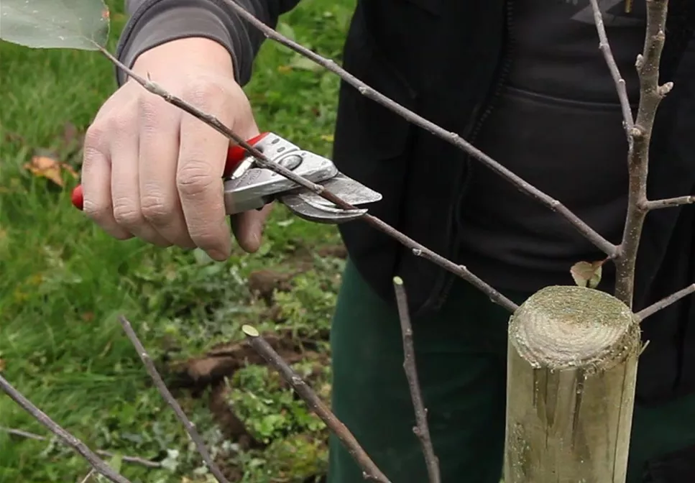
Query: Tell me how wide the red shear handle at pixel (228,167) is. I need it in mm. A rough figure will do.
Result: Close to 17 millimeters.
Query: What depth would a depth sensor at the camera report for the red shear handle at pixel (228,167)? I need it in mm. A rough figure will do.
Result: The depth is 904 millimeters.
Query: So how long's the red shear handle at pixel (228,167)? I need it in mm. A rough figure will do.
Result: My estimate is 138 millimeters.
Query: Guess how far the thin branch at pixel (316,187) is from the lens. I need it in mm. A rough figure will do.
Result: 713 millimeters from the camera.
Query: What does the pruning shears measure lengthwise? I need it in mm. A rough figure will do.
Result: I'd guess 196 millimeters.
